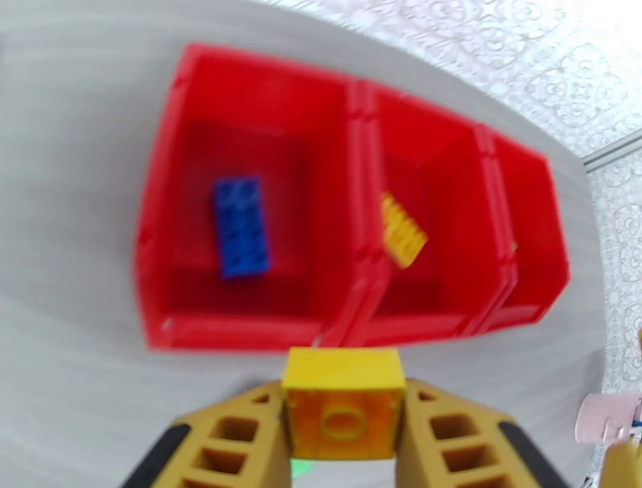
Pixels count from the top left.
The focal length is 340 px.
Can you tell how far the red tray at pixel (241, 332) is from the camera?
Answer:
approx. 179 mm
Report the depth value at point (598, 169).
Answer:
approx. 571 mm
Can you tell me whether the yellow lego at pixel (343, 392) or point (156, 97) is closer to the camera?
Answer:
the yellow lego at pixel (343, 392)
Does the camera see point (400, 437) at a greater distance than point (317, 251)?
Answer:
no
Point (198, 220) is how far from the camera?
Answer:
approx. 222 mm
